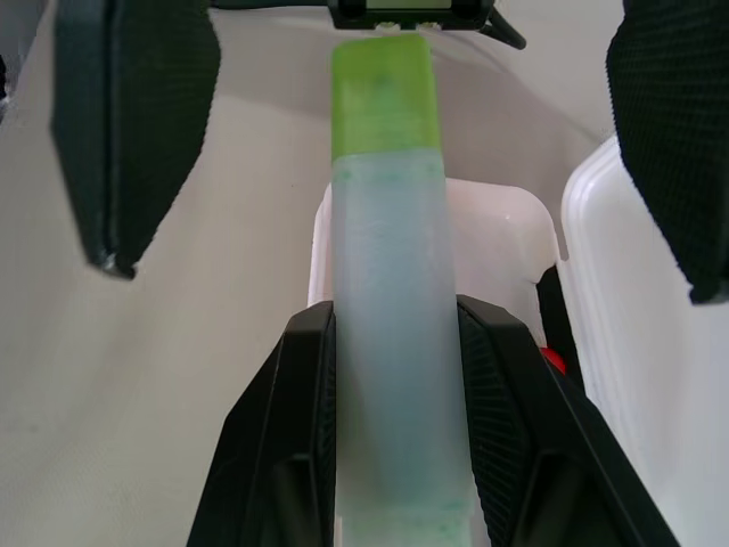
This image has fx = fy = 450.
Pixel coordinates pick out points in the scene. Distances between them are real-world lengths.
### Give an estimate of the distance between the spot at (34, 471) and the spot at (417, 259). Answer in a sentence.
They're about 120 millimeters apart.

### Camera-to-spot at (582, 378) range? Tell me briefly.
Estimated at 153 millimeters.

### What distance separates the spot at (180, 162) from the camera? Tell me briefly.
Roughly 66 millimeters from the viewpoint.

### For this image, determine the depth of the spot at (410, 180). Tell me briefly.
Looks like 94 millimeters.

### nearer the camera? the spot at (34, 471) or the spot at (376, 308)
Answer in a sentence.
The spot at (376, 308) is nearer the lens.

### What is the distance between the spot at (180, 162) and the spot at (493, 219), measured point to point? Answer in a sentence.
I'd say 146 millimeters.

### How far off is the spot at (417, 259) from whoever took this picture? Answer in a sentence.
The spot at (417, 259) sits about 89 millimeters away.

